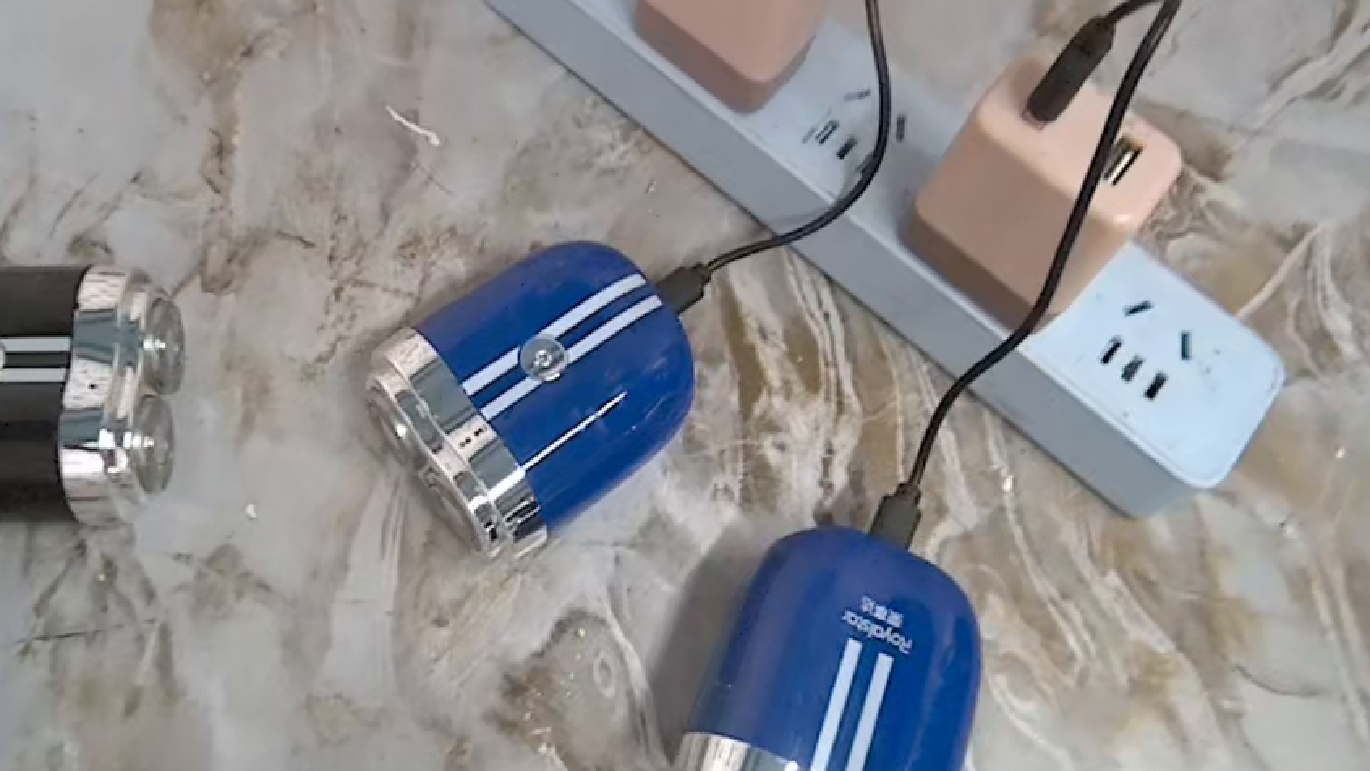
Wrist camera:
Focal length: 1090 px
[request] How much is the width of the blue shaver near (530, 387)? Reply in plain English.
[reply] roughly 2.7 inches
[request] Let me know the depth of the blue shaver near (530, 387). Reply in plain English.
[reply] That's 9.3 inches.
